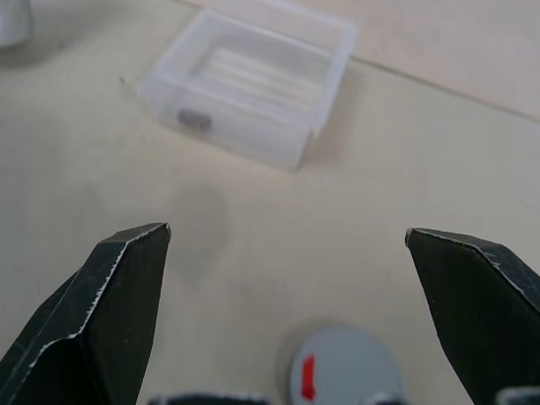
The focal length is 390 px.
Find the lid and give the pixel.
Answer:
(341,382)

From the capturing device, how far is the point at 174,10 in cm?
31.6

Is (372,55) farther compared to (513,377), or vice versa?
(372,55)

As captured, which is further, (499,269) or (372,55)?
(372,55)

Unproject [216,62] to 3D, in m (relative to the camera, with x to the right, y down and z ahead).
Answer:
(-0.040, -0.103, 0.284)

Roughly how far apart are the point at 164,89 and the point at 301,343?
186 millimetres

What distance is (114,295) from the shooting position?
0.217 ft

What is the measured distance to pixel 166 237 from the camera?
10.0 centimetres

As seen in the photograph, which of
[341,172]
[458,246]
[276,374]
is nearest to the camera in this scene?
[458,246]

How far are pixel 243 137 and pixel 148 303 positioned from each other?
18.0 centimetres

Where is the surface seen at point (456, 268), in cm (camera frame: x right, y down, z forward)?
(3.9, 1.4, 8.2)

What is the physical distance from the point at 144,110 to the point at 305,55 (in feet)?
0.448

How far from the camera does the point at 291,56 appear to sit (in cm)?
30.3

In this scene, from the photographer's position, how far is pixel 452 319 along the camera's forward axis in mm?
84

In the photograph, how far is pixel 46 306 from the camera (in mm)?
62

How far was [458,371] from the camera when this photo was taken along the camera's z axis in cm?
8.1

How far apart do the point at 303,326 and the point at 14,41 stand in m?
0.271

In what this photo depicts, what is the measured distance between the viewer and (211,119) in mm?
254
